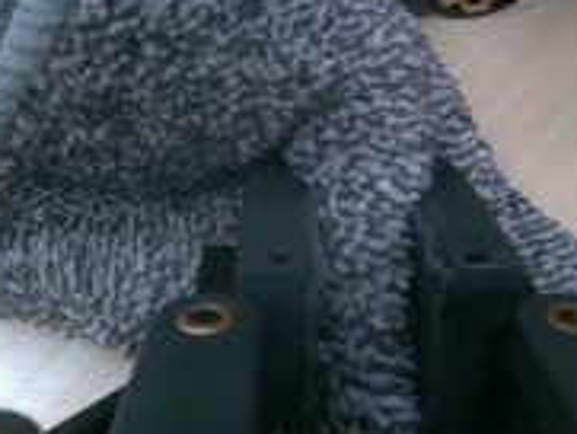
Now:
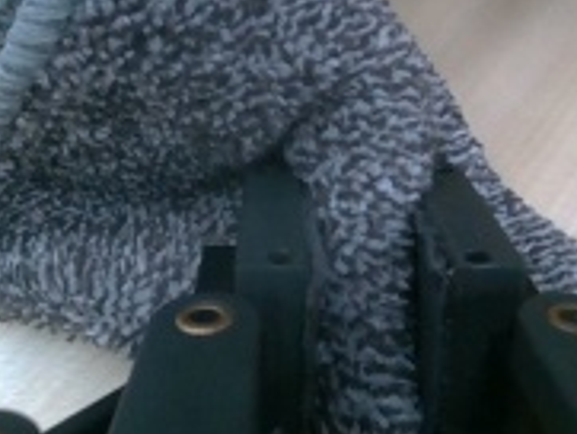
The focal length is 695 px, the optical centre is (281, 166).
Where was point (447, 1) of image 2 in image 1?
out of view
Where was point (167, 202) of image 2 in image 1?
moved
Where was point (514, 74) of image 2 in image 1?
out of view
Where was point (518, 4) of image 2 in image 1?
out of view
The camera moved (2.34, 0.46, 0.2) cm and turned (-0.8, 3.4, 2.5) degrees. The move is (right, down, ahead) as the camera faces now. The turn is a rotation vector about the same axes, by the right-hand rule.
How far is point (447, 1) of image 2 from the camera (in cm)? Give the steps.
Same point in image 1: out of view, so can't triangulate
Depth: about 15.2 cm
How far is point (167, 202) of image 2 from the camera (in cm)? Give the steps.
Same point in image 1: it moved, so can't triangulate
Depth: about 9.6 cm
